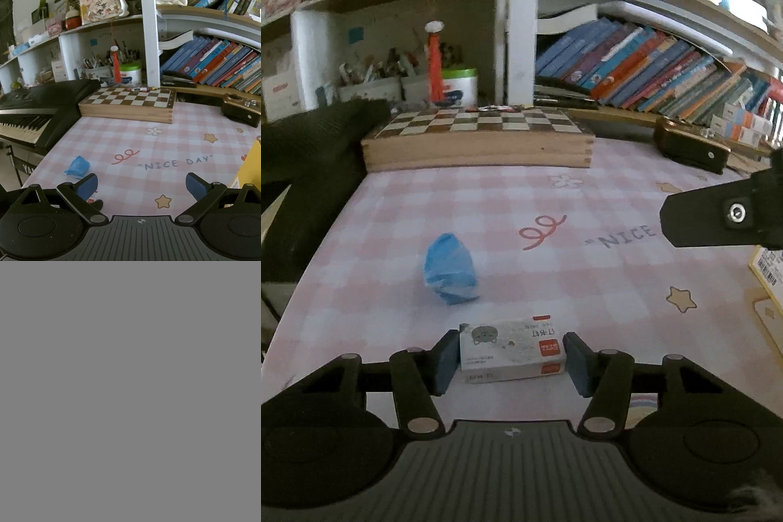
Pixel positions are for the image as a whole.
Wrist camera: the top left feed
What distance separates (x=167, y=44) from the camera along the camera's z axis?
1.408 feet

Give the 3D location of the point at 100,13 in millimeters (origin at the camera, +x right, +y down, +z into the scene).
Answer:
(-106, -384, 377)

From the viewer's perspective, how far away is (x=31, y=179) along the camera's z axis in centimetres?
27.6

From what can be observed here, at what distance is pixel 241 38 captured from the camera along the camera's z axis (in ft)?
1.075

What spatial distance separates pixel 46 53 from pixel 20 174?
101.8 cm

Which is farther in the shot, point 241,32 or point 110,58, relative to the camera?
point 110,58

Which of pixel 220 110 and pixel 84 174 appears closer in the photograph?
pixel 84 174

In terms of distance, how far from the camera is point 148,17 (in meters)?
0.356

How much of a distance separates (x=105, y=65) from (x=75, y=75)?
159 millimetres

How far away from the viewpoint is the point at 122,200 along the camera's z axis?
0.227 metres

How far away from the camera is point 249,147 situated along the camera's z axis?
0.916 feet

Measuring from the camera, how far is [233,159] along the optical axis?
261mm

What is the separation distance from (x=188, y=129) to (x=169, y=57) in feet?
1.022

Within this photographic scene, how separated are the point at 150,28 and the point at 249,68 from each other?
1.283ft

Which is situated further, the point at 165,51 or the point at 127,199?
the point at 165,51

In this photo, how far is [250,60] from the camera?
14.83 inches

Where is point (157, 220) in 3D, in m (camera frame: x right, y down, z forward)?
(0.010, 0.036, 0.052)
